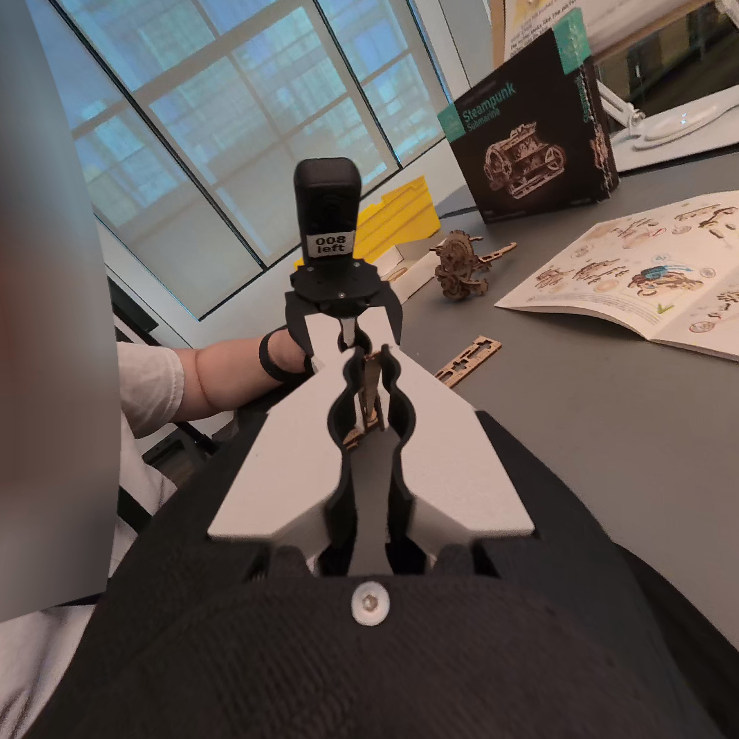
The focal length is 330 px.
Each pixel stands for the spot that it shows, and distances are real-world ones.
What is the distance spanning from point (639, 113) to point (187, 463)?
2.74 metres

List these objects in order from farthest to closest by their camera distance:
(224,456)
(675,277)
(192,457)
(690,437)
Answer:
(192,457), (675,277), (690,437), (224,456)

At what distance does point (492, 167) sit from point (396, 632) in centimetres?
53.4

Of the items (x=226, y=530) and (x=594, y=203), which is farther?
(x=594, y=203)

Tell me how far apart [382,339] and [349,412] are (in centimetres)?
14.4

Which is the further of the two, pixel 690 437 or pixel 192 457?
pixel 192 457

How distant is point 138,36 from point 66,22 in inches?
14.77

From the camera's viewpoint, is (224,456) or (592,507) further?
(592,507)

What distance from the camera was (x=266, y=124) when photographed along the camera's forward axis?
262.4cm

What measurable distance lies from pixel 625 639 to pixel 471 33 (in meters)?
3.87

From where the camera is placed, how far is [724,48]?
2733 mm

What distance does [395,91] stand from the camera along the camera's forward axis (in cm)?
287.9

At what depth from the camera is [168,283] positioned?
2.65 meters

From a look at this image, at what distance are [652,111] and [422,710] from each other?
384.3 cm

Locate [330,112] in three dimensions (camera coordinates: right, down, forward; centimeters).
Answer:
(-32.2, -211.2, 275.3)

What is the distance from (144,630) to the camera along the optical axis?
0.166ft

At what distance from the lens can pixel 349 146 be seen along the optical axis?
286.5 centimetres

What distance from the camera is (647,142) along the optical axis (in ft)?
1.32

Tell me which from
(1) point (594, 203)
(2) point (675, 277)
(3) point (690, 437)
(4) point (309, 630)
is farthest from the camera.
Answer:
(1) point (594, 203)

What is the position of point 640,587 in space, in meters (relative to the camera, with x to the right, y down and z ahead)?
(0.092, 0.074, 0.108)

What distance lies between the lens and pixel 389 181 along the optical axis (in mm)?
2991

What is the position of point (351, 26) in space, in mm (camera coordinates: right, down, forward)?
(-137, -2699, 2646)

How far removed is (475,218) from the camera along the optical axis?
0.60 m
